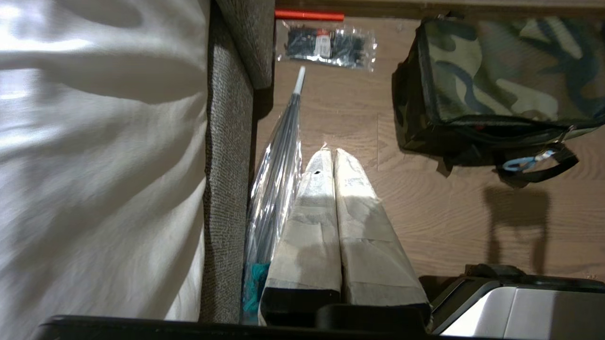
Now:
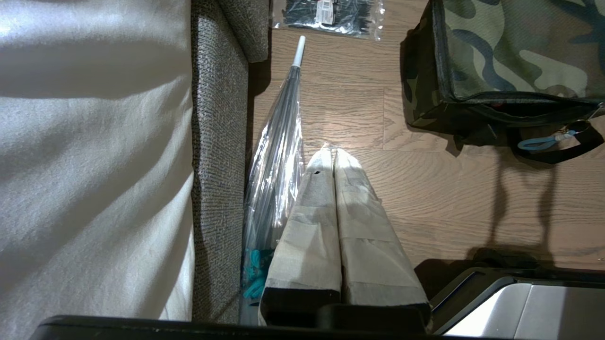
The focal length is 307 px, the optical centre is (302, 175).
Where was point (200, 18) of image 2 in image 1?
[216, 46]
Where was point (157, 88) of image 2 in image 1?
[182, 99]
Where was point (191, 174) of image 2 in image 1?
[203, 178]
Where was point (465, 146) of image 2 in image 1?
[454, 167]
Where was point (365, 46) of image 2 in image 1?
[359, 76]
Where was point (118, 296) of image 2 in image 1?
[145, 269]
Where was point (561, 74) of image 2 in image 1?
[535, 100]
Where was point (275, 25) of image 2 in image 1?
[277, 57]
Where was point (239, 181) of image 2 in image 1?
[243, 195]
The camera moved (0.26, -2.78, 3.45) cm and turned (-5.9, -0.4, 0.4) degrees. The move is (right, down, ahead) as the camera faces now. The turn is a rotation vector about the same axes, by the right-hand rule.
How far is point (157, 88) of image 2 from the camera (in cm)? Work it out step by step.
Same point in image 1: (182, 99)
Lens distortion: small
Without the rotation = (182, 99) rotated by (5.9, 0.4, -0.4) degrees = (180, 66)
Disparity in x = 180 - 157 = 23 px
Pixels from centre = 180 - 302 = -122 px
Depth = (focal length · move right - pixels from centre · move ahead) / disparity = (307 · 0.26 - (-122) · 3.45) / 23 = (79.82 - (-420.9)) / 23 = 500.72 / 23 = 21.8 cm
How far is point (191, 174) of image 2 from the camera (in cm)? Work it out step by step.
Same point in image 1: (203, 178)
Lens distortion: small
Without the rotation = (203, 178) rotated by (5.9, 0.4, -0.4) degrees = (205, 147)
Disparity in y = 147 - 174 = -27 px
Pixels from centre = 147 - 175 = -28 px
Depth = (focal length · move down - pixels from centre · move ahead) / disparity = (307 · (-2.78) - (-28) · 3.45) / (-27) = (-853.46 - (-96.6)) / (-27) = -756.86 / (-27) = 28.0 cm
